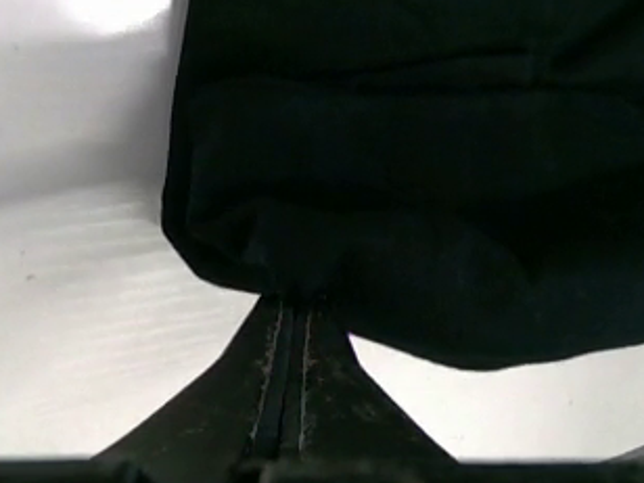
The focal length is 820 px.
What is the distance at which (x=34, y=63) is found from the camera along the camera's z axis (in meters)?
0.14

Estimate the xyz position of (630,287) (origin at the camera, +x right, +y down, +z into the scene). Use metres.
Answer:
(0.081, 0.012, 0.213)

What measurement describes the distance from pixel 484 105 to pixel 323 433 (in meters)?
0.13

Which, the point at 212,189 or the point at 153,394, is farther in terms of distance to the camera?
the point at 153,394

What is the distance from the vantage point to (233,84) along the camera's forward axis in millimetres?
163

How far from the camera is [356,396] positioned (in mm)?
96

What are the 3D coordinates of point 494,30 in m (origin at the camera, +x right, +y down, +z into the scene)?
(0.040, -0.049, 0.188)

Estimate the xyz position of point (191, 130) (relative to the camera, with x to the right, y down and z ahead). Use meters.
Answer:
(-0.026, -0.022, 0.163)

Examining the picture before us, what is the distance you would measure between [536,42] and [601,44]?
22 millimetres

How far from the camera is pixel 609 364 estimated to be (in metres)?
0.32

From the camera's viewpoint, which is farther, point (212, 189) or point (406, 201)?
point (406, 201)

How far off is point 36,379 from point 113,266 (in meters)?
0.03

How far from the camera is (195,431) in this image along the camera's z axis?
0.09m

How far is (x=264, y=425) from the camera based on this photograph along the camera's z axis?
0.290ft

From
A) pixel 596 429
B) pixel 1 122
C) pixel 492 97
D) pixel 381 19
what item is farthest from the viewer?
pixel 596 429

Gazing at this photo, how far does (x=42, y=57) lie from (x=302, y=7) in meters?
0.05

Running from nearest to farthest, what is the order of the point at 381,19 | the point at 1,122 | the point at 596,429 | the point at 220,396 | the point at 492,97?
the point at 220,396 → the point at 1,122 → the point at 381,19 → the point at 492,97 → the point at 596,429

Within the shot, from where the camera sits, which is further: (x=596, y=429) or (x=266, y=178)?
(x=596, y=429)

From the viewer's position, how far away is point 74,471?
35 mm

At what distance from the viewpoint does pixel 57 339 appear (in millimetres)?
181

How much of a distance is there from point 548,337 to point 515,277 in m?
0.02

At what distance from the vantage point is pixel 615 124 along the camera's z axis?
0.722 ft

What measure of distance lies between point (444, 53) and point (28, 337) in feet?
0.37
